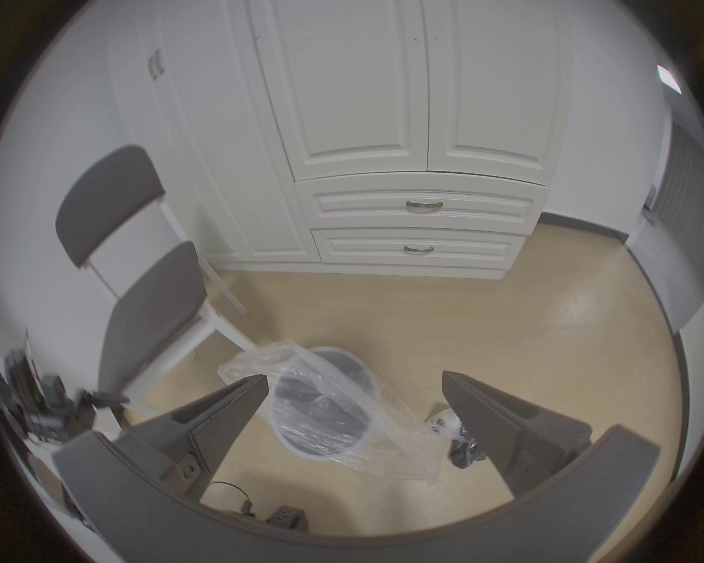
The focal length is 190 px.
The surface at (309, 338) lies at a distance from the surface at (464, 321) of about 0.578 m.
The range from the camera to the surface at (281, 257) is 0.854 m.
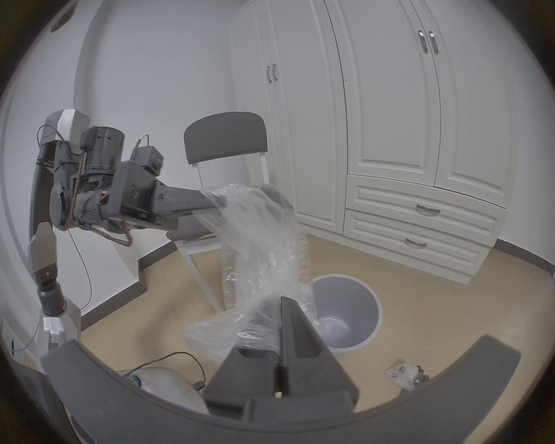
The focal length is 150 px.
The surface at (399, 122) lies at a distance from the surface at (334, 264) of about 0.739 m.
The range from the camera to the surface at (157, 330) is 0.488 m.
